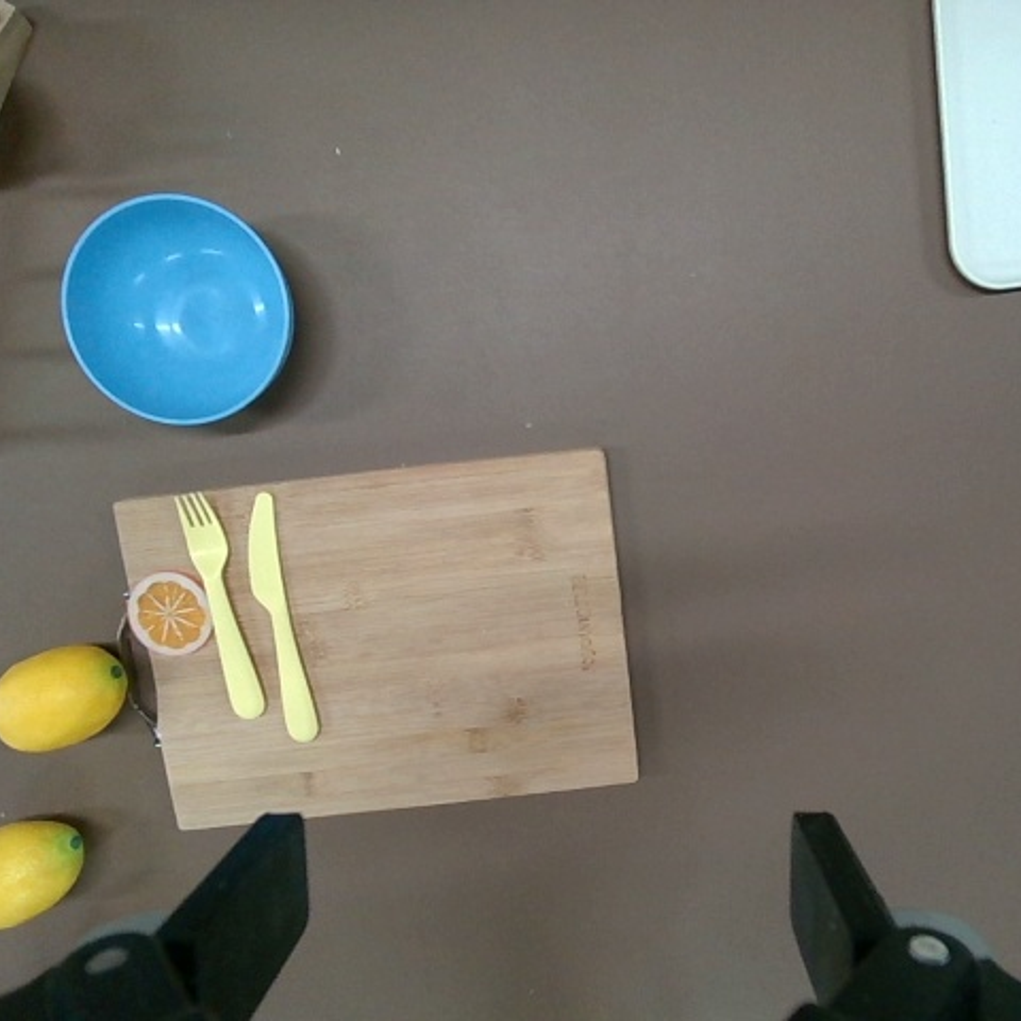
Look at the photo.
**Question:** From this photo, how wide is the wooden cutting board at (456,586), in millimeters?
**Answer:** Roughly 324 mm

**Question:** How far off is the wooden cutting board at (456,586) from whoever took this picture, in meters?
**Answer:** Roughly 0.560 m

